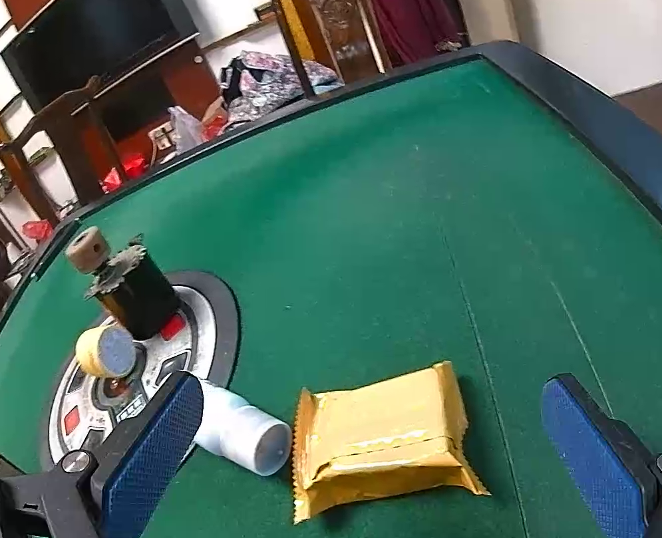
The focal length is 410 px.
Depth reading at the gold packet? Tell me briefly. Somewhere near 15.0 centimetres.
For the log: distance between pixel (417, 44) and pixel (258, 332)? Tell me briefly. Roughly 100.4 centimetres in a straight line.
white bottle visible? yes
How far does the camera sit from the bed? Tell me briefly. There isn't a bed in this view.
